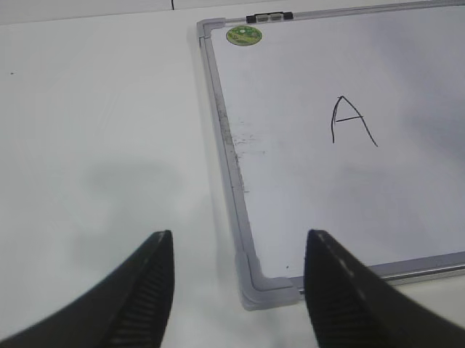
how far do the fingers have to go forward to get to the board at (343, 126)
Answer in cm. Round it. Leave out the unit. 31
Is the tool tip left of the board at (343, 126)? yes
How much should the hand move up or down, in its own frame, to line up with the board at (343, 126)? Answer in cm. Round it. down 4
